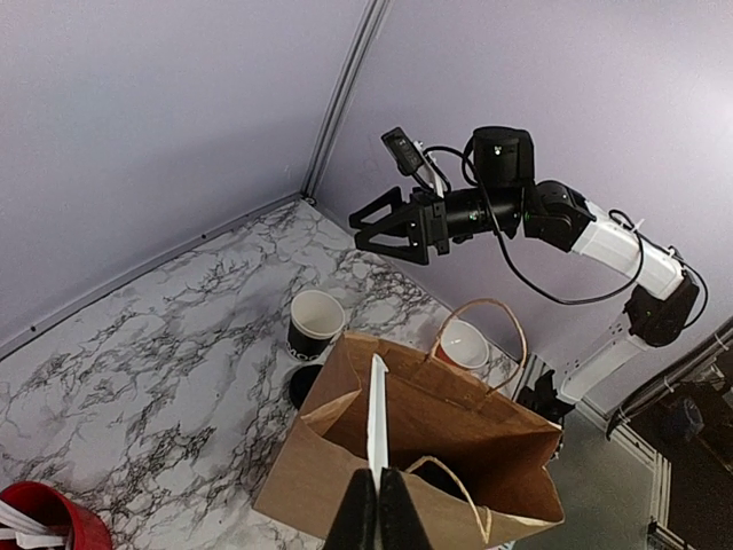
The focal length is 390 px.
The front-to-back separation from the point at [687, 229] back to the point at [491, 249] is 259 mm.
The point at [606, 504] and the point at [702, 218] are 629 mm apart.
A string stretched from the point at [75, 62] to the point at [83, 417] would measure 491 mm.
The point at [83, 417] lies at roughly 439 mm from the camera.
